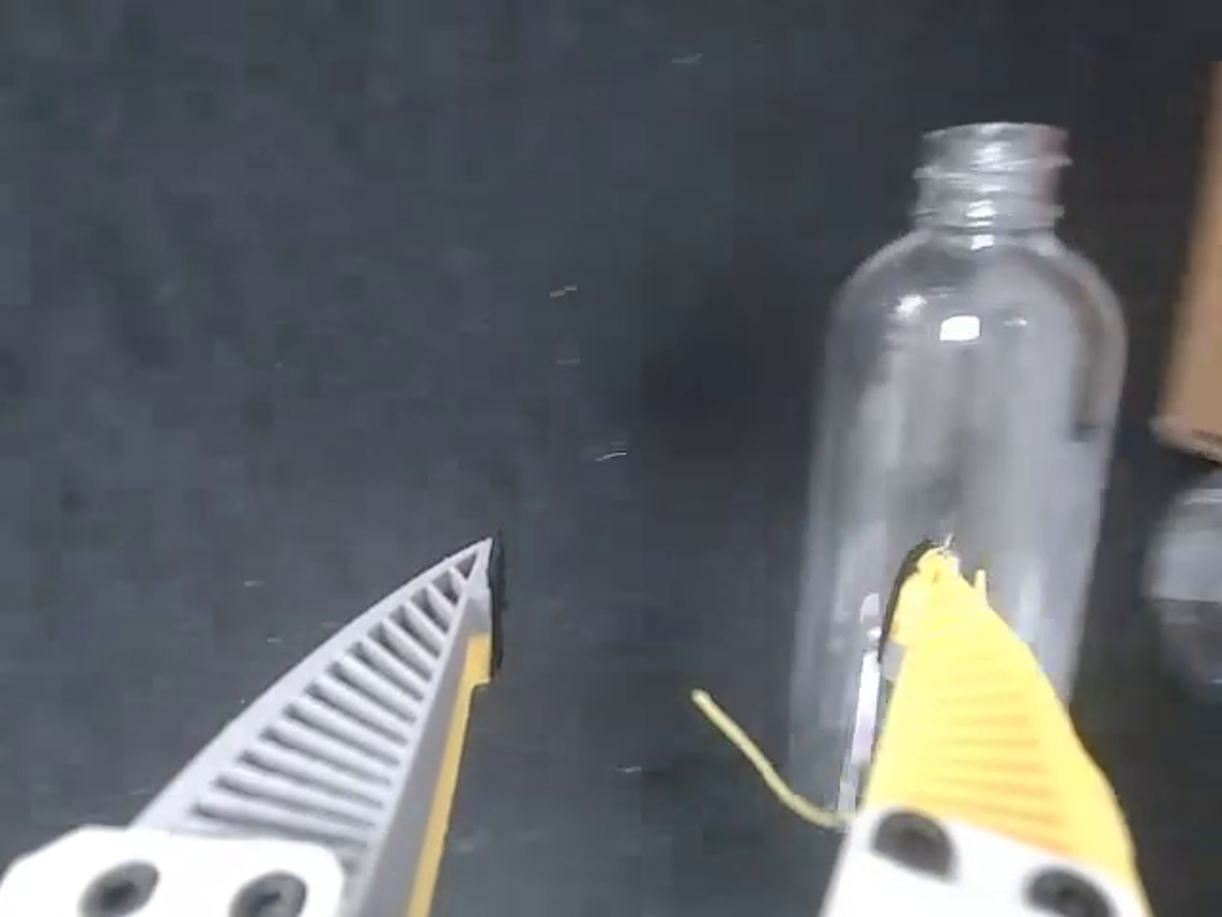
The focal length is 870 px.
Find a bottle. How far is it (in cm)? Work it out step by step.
Pixel: (919, 421)
Endpoints: (815, 450), (1101, 491)
Apparent size = sqrt((1101 - 815)^2 + (491 - 450)^2) = 289 px
Physical size: about 5.2 cm
Depth = focal length * physical size / apparent size = 870 * 5.2 / 289 = 15.7 cm
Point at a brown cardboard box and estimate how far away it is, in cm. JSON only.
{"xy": [1190, 419], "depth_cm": 15.2}
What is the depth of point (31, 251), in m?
0.167
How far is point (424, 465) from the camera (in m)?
0.168
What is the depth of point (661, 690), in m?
0.174
